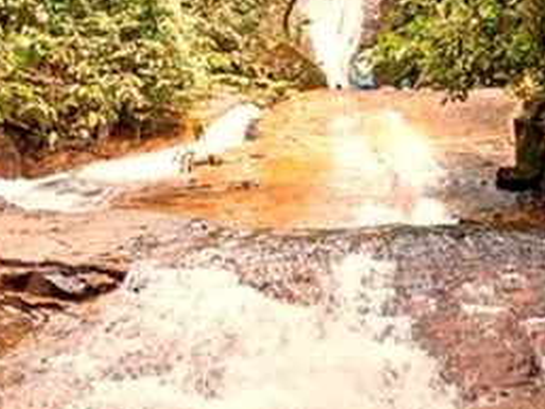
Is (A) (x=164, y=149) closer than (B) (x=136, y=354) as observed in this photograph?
No

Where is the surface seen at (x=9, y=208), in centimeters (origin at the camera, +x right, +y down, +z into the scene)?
(-232, 4, 1088)

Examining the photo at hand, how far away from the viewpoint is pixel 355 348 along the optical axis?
8.60m

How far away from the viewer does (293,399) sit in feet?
26.6

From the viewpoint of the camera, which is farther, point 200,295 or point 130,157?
point 130,157

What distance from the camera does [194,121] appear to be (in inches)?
629

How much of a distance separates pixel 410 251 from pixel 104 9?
788 centimetres

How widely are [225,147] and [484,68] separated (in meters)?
4.57

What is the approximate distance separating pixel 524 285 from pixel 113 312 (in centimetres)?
299

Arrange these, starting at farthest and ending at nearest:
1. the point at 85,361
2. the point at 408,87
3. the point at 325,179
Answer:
the point at 408,87, the point at 325,179, the point at 85,361

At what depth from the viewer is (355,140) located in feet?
51.1

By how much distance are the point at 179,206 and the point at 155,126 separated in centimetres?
374

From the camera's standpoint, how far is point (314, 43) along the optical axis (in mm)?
23725

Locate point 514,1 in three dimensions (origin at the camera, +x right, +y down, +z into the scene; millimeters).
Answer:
(2119, -1787, 11148)

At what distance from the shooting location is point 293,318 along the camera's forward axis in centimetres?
889

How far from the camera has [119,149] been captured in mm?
15303

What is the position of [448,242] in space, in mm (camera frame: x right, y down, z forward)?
(1354, 297, 9707)

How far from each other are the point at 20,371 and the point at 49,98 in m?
6.82

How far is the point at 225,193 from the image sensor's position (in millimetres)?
12898

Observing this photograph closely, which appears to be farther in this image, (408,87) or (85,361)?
(408,87)

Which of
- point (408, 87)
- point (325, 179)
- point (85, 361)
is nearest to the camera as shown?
point (85, 361)

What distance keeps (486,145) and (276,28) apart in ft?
19.7

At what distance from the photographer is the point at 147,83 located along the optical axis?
1553cm
